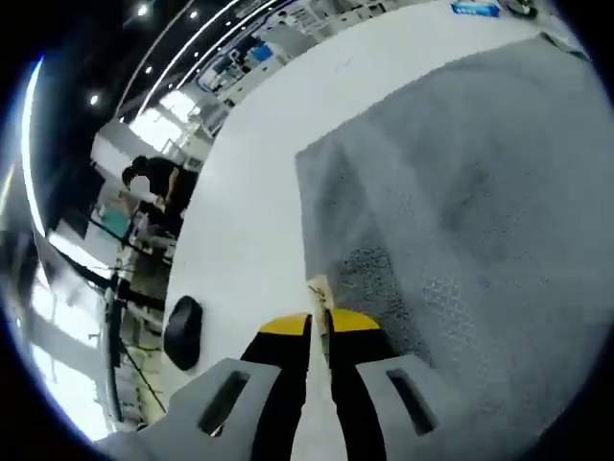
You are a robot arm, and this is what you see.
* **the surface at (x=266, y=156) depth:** 294 mm
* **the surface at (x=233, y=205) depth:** 279 mm
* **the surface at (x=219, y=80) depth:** 4365 mm
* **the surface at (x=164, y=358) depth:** 216 mm
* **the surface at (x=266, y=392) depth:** 44 mm
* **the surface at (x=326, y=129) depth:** 232 mm
